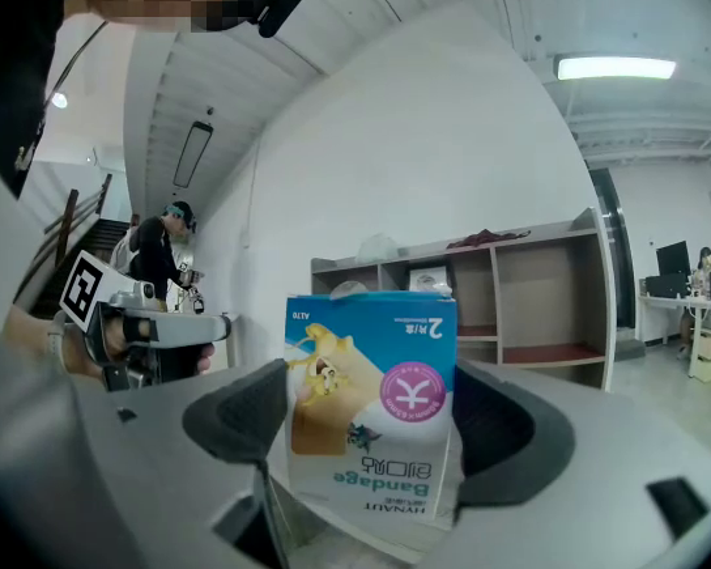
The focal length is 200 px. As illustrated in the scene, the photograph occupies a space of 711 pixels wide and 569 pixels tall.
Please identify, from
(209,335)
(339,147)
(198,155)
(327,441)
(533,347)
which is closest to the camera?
(327,441)

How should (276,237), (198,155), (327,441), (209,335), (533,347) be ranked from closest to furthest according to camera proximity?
(327,441) → (209,335) → (533,347) → (276,237) → (198,155)

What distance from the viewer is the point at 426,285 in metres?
0.593

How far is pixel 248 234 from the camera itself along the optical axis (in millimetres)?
1512

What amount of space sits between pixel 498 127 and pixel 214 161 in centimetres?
292.3

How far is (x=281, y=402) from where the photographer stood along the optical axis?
8.4 centimetres

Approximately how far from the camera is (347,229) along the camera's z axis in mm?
837

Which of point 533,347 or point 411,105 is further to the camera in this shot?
point 411,105

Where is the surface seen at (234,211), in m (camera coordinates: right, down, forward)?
(-1.277, -0.744, 1.818)

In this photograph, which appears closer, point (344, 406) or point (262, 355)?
point (344, 406)

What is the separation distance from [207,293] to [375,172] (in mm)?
2846

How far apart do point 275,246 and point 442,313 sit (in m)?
1.298

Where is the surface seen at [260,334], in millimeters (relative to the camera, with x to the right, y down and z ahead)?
(-677, 360, 1338)

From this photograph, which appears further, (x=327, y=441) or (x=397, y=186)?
(x=397, y=186)

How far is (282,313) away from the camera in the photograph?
3.756 ft

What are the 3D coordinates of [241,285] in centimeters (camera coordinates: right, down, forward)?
(-98.5, 2.2, 158.5)

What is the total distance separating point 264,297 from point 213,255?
164.5 cm

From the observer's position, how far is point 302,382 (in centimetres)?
8.8

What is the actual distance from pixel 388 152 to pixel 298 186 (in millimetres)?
615

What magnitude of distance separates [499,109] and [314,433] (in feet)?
2.963

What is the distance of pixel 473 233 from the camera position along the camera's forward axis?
522mm

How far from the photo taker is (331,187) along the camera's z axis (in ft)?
2.969

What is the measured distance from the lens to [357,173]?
803mm
